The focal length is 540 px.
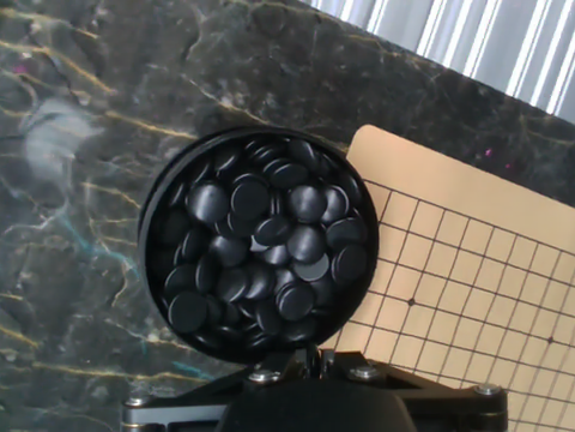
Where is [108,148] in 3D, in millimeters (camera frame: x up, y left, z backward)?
(37, 98, -306)

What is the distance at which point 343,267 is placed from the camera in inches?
12.12

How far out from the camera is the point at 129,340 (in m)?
0.330

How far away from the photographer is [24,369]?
317 mm

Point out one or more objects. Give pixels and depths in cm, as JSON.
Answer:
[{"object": "dotted crossing", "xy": [412, 299], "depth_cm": 38.2}, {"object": "round black bowl", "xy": [256, 240], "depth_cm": 29.6}, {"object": "tan Go board", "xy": [537, 324], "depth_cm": 42.0}]

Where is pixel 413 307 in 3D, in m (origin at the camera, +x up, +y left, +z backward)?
(-0.066, -0.090, -0.383)

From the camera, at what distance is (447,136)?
36.6 centimetres

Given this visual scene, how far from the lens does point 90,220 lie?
31.1 cm

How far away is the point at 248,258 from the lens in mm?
301

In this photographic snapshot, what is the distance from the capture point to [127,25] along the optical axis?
29.7cm

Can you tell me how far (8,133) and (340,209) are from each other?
0.179 m

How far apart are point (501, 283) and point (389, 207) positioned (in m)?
0.116

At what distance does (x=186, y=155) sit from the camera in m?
0.277

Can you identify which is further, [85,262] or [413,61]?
[413,61]

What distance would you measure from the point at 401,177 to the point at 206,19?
6.21 inches

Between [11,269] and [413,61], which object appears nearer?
[11,269]

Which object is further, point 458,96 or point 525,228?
point 525,228

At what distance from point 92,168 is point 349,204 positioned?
143 millimetres
